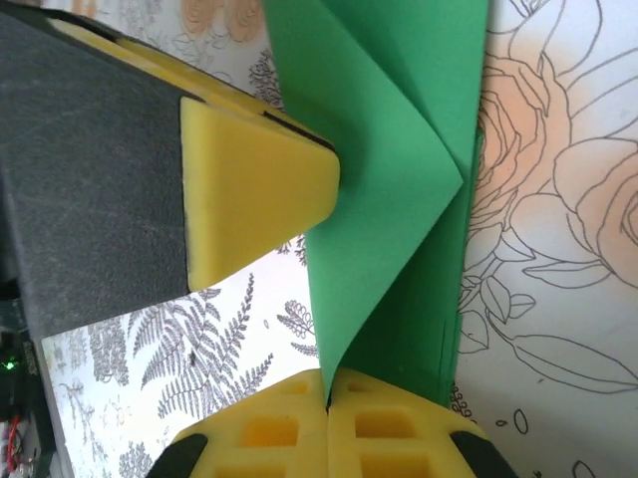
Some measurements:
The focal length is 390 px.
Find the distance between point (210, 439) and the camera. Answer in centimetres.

Maybe 6.1 centimetres.

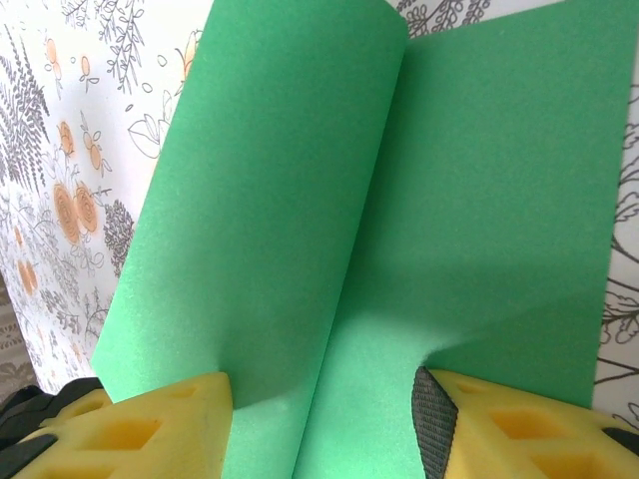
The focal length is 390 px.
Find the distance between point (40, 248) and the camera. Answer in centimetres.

Maybe 32.2 centimetres.

